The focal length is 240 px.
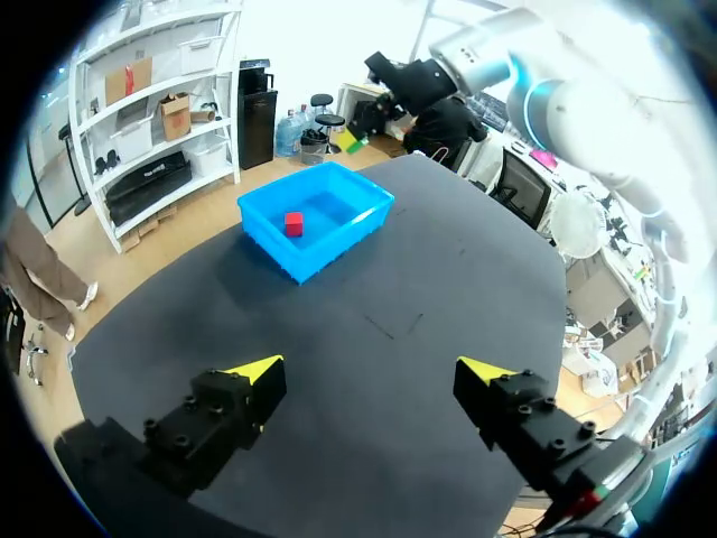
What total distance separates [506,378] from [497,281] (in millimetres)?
439

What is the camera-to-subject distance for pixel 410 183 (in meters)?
0.615

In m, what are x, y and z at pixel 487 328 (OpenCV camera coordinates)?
(0.207, 0.095, 0.367)

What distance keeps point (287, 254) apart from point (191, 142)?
1766 millimetres

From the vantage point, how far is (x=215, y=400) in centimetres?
6.0

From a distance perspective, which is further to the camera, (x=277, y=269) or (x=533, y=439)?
(x=277, y=269)

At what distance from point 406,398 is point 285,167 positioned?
6.682 ft

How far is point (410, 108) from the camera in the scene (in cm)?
24.5

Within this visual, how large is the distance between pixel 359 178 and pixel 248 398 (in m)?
0.427

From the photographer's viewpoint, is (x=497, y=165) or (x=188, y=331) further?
(x=497, y=165)

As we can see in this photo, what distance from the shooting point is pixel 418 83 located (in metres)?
0.219

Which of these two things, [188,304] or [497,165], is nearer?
[188,304]

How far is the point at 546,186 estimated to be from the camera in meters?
0.951

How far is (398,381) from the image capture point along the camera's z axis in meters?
0.282

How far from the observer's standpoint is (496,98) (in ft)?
5.991

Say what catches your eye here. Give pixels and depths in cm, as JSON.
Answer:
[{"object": "box", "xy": [337, 240], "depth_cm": 34.1}, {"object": "red cube", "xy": [294, 222], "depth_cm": 36.5}]

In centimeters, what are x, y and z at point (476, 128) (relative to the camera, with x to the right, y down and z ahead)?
(90.5, -122.9, 156.0)

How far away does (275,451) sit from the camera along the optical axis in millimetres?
193
